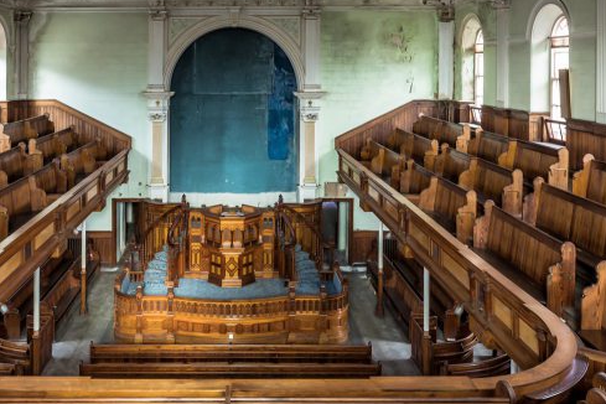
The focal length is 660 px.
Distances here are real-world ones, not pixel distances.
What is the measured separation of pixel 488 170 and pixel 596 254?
3.19 meters

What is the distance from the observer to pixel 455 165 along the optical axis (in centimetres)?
1132

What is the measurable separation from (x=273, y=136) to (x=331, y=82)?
2.04 m

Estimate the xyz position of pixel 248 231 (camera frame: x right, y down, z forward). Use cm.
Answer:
(-116, 57, 1371)

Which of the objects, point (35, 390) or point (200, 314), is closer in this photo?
point (35, 390)

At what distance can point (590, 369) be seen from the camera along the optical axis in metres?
4.56

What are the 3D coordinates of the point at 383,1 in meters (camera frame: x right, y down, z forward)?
(1.93, -4.89, 15.98)

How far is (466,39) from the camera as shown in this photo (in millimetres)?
15498

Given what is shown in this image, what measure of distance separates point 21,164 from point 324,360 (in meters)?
6.35

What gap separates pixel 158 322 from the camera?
11.6 m

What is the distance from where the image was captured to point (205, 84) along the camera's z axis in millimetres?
16447

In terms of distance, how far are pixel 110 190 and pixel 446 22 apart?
347 inches

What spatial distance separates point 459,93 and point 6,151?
10.2 metres

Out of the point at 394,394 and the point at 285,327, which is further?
the point at 285,327

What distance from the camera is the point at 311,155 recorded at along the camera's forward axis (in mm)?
16429

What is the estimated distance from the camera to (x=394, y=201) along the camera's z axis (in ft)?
32.8

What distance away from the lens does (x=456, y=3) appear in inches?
616

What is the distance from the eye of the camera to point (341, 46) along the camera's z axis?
53.3 ft

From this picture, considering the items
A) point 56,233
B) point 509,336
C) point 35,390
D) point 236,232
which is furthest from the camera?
point 236,232

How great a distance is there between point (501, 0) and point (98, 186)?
335 inches

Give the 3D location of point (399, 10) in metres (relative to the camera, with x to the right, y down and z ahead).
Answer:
(2.34, -4.72, 16.15)

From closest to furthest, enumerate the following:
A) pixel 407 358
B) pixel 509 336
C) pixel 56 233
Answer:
pixel 509 336 → pixel 56 233 → pixel 407 358

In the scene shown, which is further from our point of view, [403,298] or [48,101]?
[48,101]
